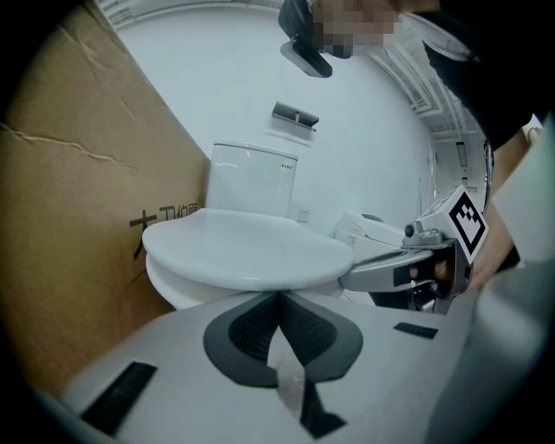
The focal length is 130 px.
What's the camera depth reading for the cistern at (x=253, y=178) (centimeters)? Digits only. 49.5
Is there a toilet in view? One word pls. Yes
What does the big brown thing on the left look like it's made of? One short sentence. It looks like it's made of cardboard.
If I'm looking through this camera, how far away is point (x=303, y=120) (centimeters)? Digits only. 70.4
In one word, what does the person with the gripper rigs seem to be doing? Demonstrating
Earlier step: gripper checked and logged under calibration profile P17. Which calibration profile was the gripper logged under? Profile P17
